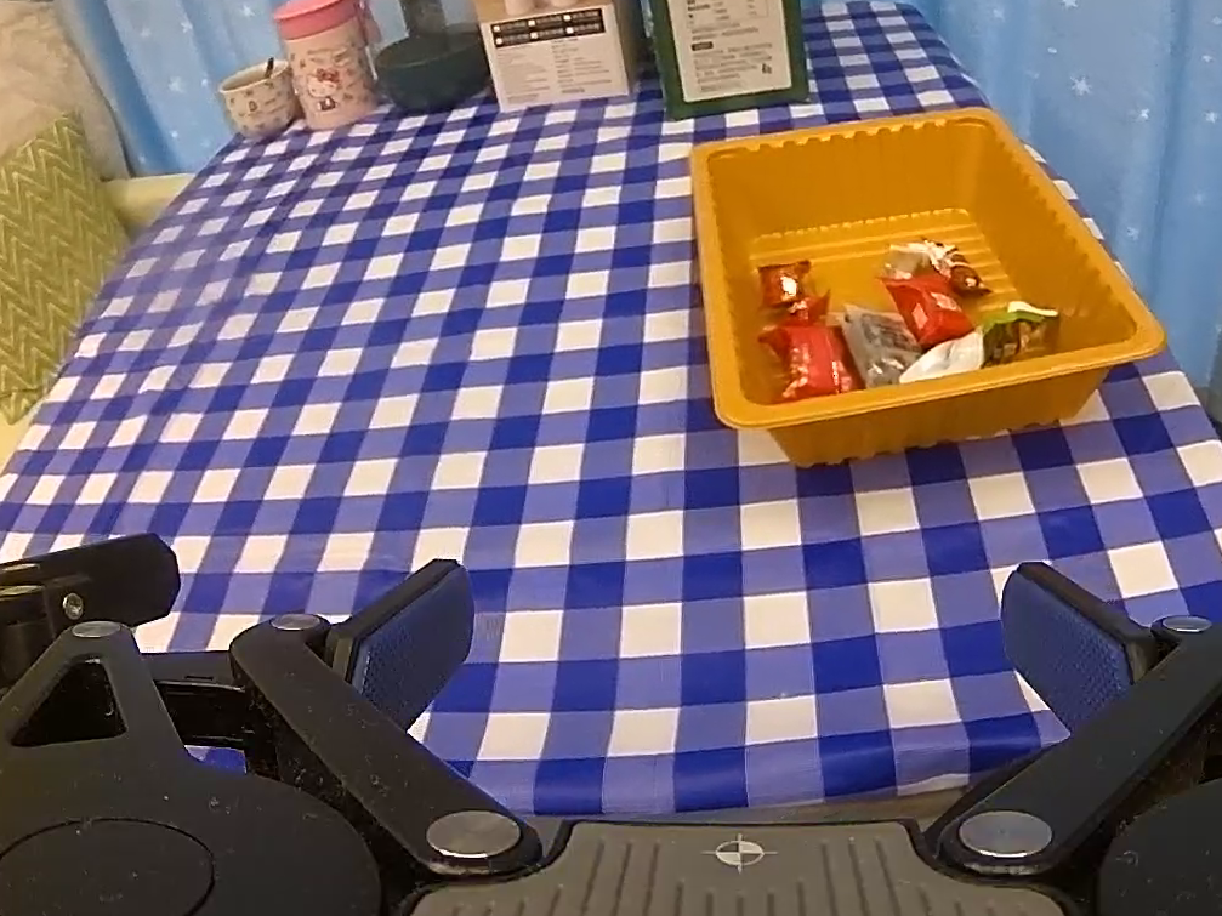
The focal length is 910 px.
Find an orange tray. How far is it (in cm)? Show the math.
Position in the image: (1091, 263)
Edges: (705, 313), (1109, 254)
Apparent size = √((1109 − 705)² + (313 − 254)²) = 408 px
Actual size ≈ 21.8 cm
Depth = focal length × actual size / apparent size = 910 × 21.8 / 408 = 48.6 cm
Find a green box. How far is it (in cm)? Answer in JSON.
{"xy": [727, 0], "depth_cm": 71.7}
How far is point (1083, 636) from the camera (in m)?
0.10
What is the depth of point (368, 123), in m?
0.89
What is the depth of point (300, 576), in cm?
43.3
